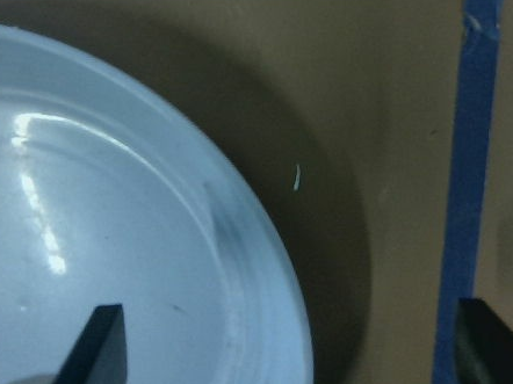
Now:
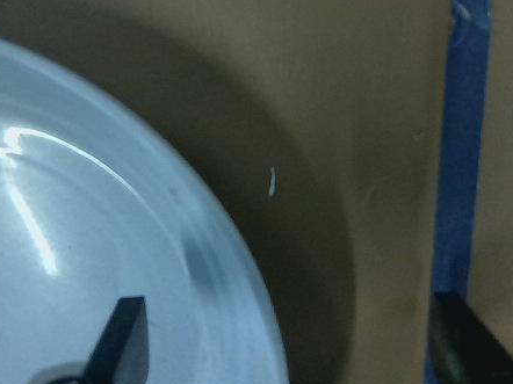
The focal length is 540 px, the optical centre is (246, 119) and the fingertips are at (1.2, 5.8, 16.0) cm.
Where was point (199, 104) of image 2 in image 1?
[232, 105]
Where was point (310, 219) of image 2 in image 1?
[331, 212]
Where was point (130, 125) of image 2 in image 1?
[177, 122]
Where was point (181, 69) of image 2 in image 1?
[217, 72]
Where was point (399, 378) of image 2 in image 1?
[411, 362]
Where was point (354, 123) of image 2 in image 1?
[374, 123]
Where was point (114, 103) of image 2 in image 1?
[163, 102]
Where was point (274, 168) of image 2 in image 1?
[299, 165]
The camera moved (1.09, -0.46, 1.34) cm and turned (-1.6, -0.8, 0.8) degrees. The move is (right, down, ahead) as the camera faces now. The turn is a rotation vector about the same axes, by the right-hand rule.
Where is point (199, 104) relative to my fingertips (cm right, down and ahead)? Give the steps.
Same point in image 1: (232, 105)
Lens distortion: small
With the camera's turn undone = (232, 105) rotated by (1.6, 0.8, -0.8) degrees = (239, 90)
Disparity in x = 239 − 199 = 40 px
Pixels from centre = 239 − 246 = -7 px
Depth = (focal length × move right − pixels from centre × move ahead) / disparity = (540 × 1.09 − (-7) × 1.34) / 40 = (588.6 − (-9.38)) / 40 = 597.98 / 40 = 14.9 cm
Right of the camera = (x − centre x) × depth / focal length = (199 − 246) × 14.9 / 540 = -1.3 cm
Down from the camera = (y − centre y) × depth / focal length = (104 − 119) × 14.9 / 540 = -0.4 cm
From the fingertips = (right, down, depth) − fingertips = (-1.3, -0.4, 14.9) − (1.2, 5.8, 16.0) = (-2.5, -6.2, -1.1) cm
Between the fingers? no
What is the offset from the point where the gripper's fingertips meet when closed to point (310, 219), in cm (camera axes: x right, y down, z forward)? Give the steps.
Same point in image 1: (331, 212)
Lens distortion: small
With the camera's turn undone = (331, 212) rotated by (1.6, 0.8, -0.8) degrees = (340, 195)
Disparity in x = 340 − 310 = 30 px
Pixels from centre = 340 − 246 = 94 px
Depth = (focal length × move right − pixels from centre × move ahead) / disparity = (540 × 1.09 − 94 × 1.34) / 30 = (588.6 − 125.96) / 30 = 462.64 / 30 = 15.4 cm
Right of the camera = (x − centre x) × depth / focal length = (310 − 246) × 15.4 / 540 = 1.8 cm
Down from the camera = (y − centre y) × depth / focal length = (219 − 119) × 15.4 / 540 = 2.9 cm
From the fingertips = (right, down, depth) − fingertips = (1.8, 2.9, 15.4) − (1.2, 5.8, 16.0) = (0.6, -2.9, -0.6) cm
Between the fingers? no
